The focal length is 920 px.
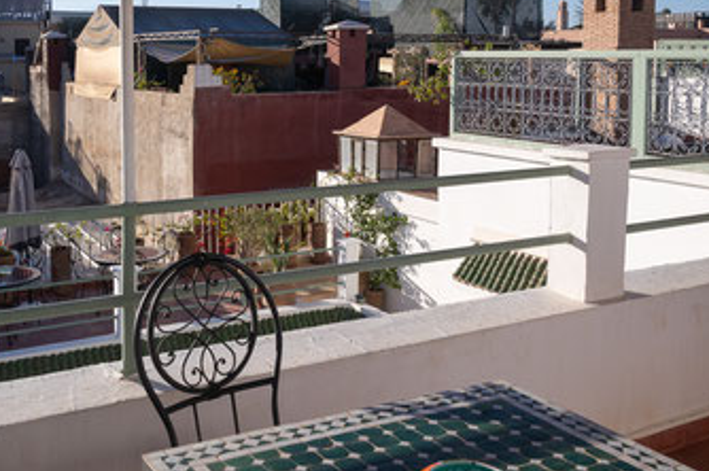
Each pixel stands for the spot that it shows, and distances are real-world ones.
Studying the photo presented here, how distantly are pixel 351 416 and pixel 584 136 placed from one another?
317 inches

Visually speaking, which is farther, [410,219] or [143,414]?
[410,219]

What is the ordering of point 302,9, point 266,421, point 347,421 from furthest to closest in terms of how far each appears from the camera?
point 302,9 > point 266,421 > point 347,421

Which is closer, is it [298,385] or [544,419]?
[544,419]

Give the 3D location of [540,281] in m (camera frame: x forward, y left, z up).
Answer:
(10.91, -2.17, -0.53)

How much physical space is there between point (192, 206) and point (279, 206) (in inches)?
407

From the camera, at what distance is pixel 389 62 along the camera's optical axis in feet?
73.1

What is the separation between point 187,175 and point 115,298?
1452cm

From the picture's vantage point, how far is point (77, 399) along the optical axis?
98.4 inches

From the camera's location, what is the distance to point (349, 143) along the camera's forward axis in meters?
13.8

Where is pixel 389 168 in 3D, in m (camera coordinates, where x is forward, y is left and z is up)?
(13.46, -0.51, 0.98)

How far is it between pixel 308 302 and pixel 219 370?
26.4ft

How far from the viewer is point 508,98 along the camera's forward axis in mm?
10724

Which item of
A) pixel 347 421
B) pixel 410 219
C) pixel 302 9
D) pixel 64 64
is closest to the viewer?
pixel 347 421

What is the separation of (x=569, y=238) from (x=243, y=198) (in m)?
1.45

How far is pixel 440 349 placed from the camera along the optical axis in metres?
3.15

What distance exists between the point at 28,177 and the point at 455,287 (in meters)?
6.56

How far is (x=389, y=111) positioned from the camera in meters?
13.5

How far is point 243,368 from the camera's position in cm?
262

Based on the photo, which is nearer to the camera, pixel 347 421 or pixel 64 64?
pixel 347 421

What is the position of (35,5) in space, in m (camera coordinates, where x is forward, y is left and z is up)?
(33.78, 12.01, 8.66)

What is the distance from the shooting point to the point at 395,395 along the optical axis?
3055 mm

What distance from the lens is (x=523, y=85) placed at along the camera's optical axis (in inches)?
411
